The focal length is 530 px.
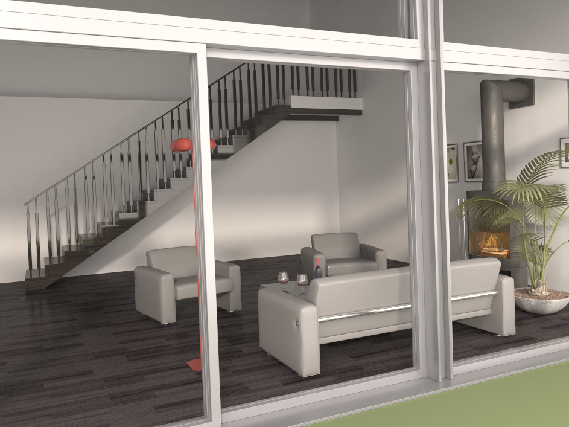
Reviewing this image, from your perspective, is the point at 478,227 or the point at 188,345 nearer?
the point at 188,345

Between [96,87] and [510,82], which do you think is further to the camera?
[96,87]

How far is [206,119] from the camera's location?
3.00 metres

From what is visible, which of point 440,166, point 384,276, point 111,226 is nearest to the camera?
point 440,166

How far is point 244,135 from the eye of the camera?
30.1 ft

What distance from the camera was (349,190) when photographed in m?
10.8

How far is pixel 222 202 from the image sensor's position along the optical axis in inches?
398

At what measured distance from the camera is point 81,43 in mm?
2708

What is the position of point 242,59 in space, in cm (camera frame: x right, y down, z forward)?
(-25, -92, 316)

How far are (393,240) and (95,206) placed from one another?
505 cm

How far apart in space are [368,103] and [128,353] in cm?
688

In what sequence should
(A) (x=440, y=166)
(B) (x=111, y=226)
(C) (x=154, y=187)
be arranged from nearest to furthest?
1. (A) (x=440, y=166)
2. (B) (x=111, y=226)
3. (C) (x=154, y=187)

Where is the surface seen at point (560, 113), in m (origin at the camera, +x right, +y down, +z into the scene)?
(3.29, -1.19, 6.38)

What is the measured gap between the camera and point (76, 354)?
469 centimetres

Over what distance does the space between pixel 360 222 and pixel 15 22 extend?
8.45 meters

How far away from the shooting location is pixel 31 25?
2600 mm

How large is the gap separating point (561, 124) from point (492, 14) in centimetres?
189

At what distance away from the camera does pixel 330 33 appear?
3311mm

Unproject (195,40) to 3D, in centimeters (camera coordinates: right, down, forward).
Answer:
(-50, -96, 295)

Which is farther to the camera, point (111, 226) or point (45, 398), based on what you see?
point (111, 226)

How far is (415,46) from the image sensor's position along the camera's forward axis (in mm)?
3588

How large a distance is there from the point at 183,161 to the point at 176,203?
784 mm

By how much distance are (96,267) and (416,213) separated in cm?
692
